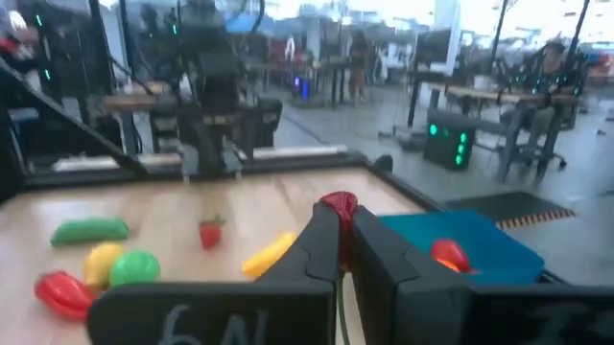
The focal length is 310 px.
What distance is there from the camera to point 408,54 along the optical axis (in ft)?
13.615

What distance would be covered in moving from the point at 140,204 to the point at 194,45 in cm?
29.1

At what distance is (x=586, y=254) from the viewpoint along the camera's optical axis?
1889 millimetres

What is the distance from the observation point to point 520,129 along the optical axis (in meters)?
3.054

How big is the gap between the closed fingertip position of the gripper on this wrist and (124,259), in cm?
31.6

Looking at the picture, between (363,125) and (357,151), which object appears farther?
(363,125)

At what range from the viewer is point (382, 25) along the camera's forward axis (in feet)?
13.482

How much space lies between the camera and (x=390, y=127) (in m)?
4.357

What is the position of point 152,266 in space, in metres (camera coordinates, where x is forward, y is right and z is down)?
(0.341, -0.171, 0.105)

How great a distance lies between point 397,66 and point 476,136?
1509 mm

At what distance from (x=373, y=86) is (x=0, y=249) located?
4.339m

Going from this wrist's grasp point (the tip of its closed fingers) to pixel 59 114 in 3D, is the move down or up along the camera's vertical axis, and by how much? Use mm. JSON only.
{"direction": "up", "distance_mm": 123}

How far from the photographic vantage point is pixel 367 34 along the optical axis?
163.59 inches

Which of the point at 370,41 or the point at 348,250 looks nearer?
the point at 348,250

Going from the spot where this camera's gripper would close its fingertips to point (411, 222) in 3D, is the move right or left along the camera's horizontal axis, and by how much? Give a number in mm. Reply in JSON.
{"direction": "right", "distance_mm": 132}

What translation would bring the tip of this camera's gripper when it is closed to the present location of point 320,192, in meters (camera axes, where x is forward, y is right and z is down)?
(0.526, 0.018, 0.023)

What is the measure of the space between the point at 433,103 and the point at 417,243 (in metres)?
3.839

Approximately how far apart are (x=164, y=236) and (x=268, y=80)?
4.219 metres

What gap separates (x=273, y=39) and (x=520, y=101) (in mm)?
3032

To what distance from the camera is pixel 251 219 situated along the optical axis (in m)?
0.517

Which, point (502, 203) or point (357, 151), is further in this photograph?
point (502, 203)

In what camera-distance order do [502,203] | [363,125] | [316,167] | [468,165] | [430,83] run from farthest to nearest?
[363,125] > [430,83] > [468,165] > [502,203] > [316,167]

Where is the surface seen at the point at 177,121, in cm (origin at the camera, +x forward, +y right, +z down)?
(42.6, -17.9, -6.9)

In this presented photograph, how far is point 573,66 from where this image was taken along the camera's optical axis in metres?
3.135

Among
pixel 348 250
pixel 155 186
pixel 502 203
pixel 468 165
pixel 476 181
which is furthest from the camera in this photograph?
pixel 468 165

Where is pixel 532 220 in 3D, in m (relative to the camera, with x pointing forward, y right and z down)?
(2.263, 1.661, 0.363)

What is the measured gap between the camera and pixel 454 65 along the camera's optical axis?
378.5cm
